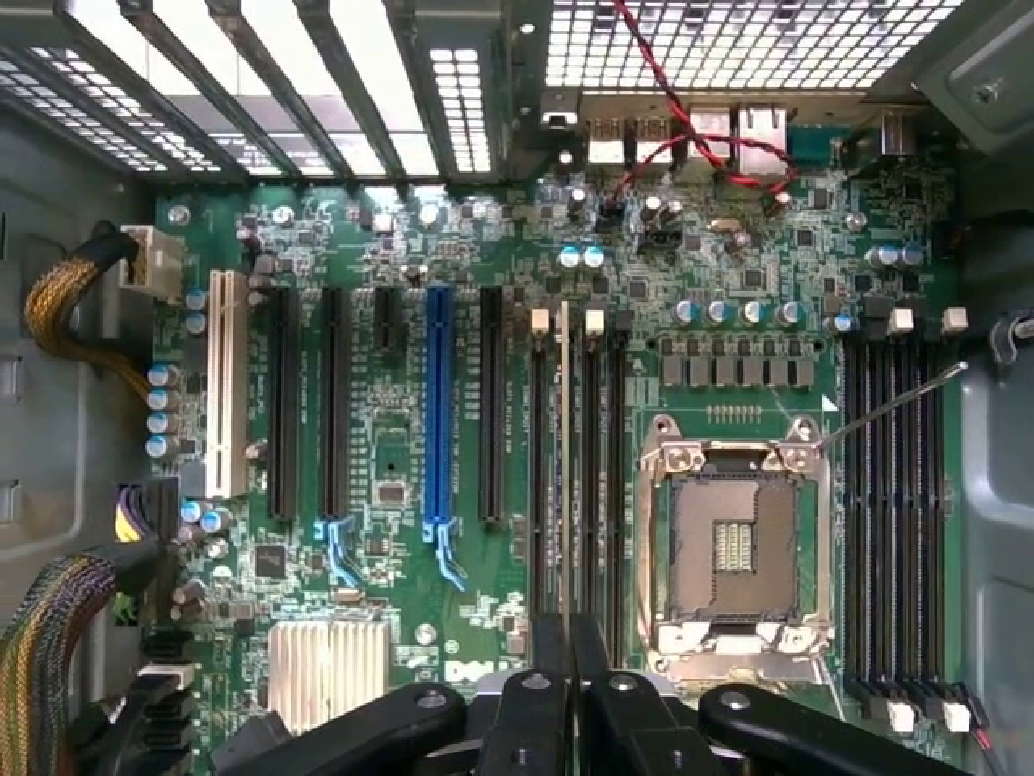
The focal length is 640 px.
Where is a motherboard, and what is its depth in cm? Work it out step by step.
Pixel: (449, 416)
Edge pixels: (156, 472), (957, 460)
Size in the image = √((957 − 156)² + (472 − 460)²) = 801 px
Real size ≈ 31.8 cm
Depth = focal length × real size ÷ size in the image = 640 × 31.8 ÷ 801 = 25.4 cm
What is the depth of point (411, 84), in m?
0.174
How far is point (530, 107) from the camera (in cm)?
22.9
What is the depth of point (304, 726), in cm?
24.1
